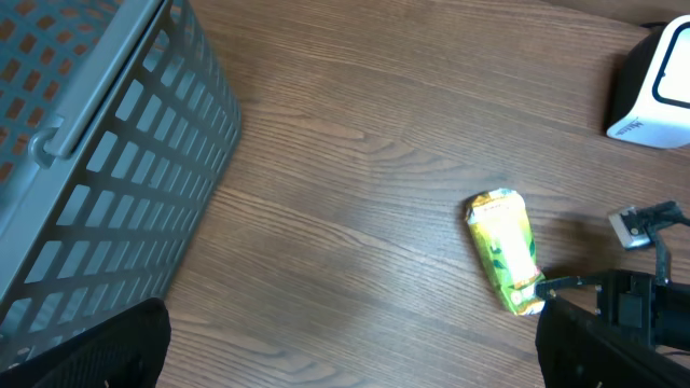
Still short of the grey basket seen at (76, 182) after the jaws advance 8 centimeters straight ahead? yes
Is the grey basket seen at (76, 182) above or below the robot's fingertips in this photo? above
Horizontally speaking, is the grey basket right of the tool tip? no
